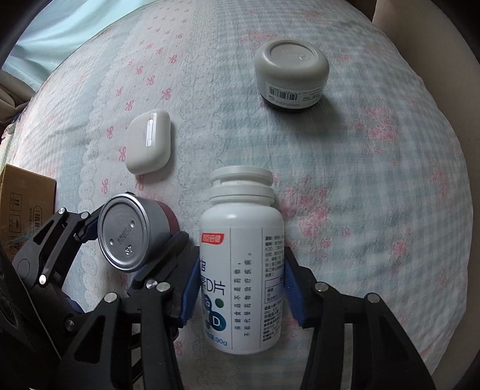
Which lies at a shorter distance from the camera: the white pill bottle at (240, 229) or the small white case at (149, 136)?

the white pill bottle

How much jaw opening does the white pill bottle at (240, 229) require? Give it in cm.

4.4cm, roughly.

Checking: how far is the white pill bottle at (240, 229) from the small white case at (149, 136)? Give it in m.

~0.108m

